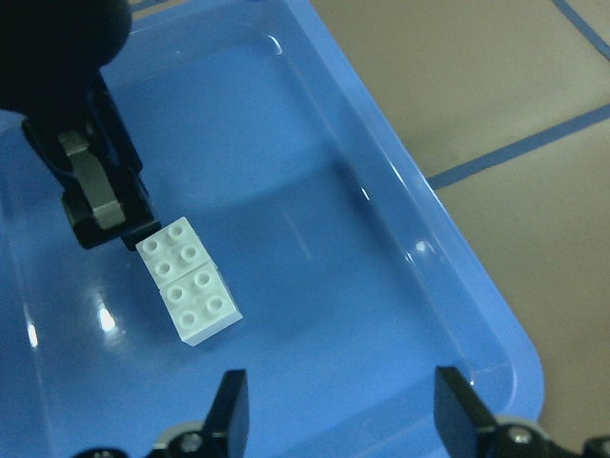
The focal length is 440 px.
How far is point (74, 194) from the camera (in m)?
0.166
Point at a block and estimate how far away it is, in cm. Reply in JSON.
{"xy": [200, 304], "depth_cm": 23.9}
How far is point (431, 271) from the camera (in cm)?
24.8
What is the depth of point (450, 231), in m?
0.237
